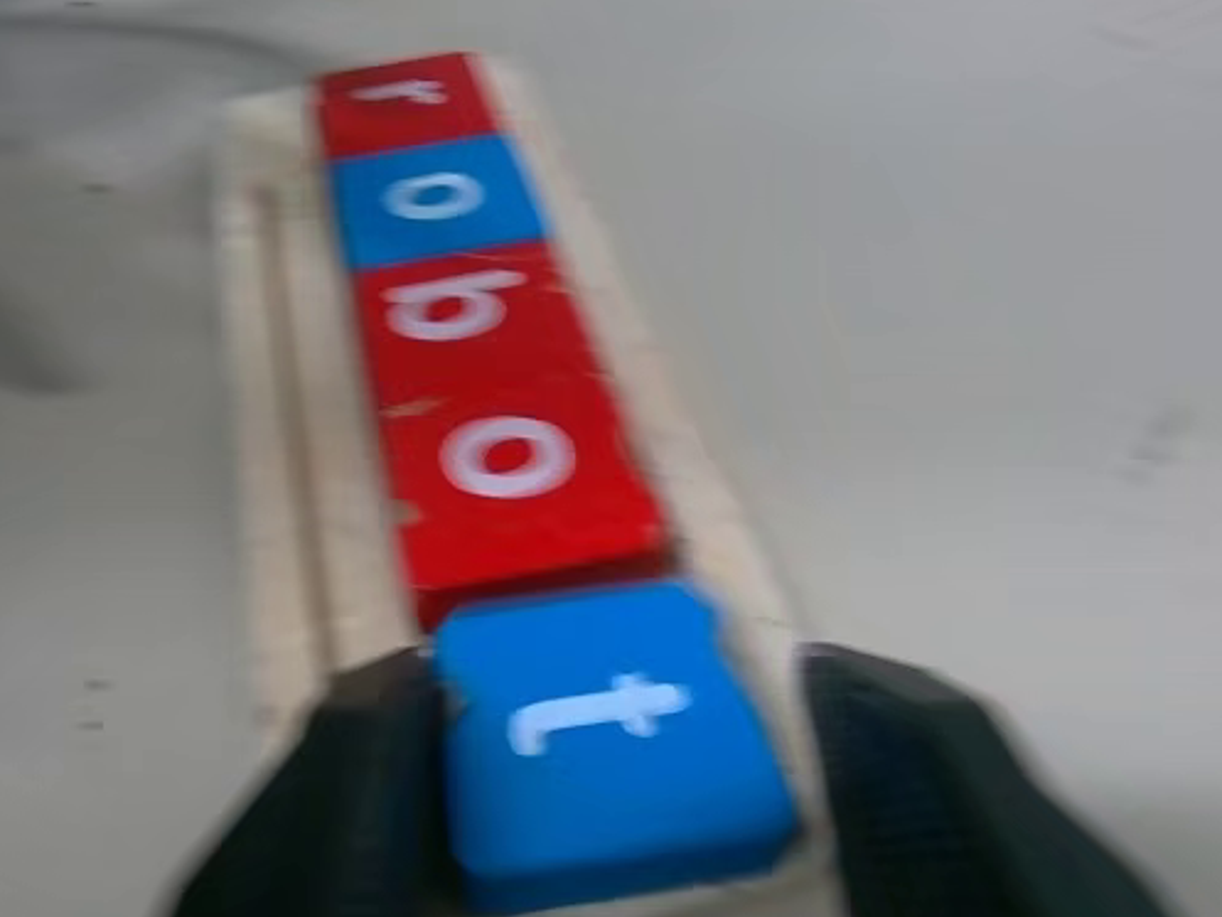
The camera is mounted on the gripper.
- Measuring how far the blue block seen at (x=615, y=773) is from the red block seen at (x=379, y=109), with the tape's end hooked on the red block seen at (x=379, y=109), which way does the tape run across the photo: left or right?
- right
- After a vertical flip (top swapped with bottom), which half of the image would the red block seen at (x=379, y=109) be in, right or left?
- left
- If the red block seen at (x=379, y=109) and the blue block seen at (x=615, y=773) were towed in a line straight toward the camera, would the blue block seen at (x=615, y=773) be in front?
- yes
